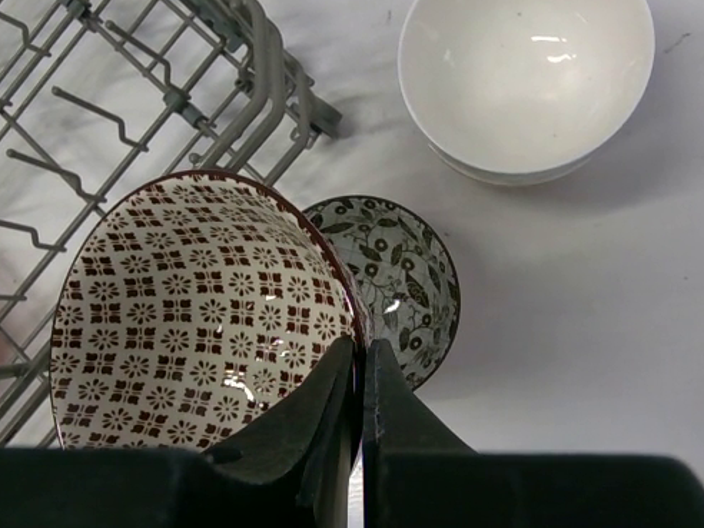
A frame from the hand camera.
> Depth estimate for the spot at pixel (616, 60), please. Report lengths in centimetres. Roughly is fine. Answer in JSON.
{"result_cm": 27}
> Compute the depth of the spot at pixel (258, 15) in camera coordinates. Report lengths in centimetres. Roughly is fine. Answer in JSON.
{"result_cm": 23}
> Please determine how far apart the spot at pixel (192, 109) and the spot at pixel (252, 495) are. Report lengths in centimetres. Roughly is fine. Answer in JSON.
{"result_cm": 37}
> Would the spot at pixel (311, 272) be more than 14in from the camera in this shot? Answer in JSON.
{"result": false}
